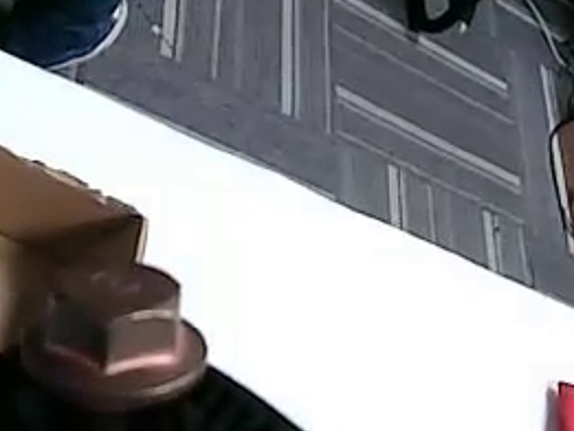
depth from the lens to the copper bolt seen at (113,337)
It's roughly 11.4 cm from the lens.
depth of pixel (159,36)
It's roughly 168.5 cm from the lens.
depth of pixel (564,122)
It's roughly 246.1 cm from the lens.
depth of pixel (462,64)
It's roughly 227.6 cm from the lens.
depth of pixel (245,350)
It's roughly 45.8 cm from the lens.
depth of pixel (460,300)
It's roughly 57.3 cm from the lens.
